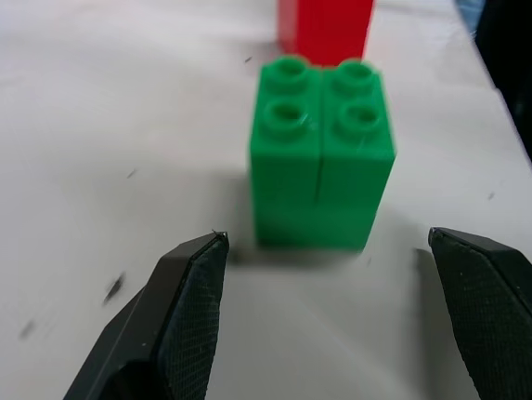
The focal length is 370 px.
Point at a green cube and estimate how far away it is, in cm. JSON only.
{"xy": [316, 153], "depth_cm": 7.7}
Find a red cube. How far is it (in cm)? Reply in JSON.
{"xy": [324, 28], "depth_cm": 13.3}
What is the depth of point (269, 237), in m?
0.098
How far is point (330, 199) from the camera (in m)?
0.086
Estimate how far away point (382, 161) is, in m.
0.078
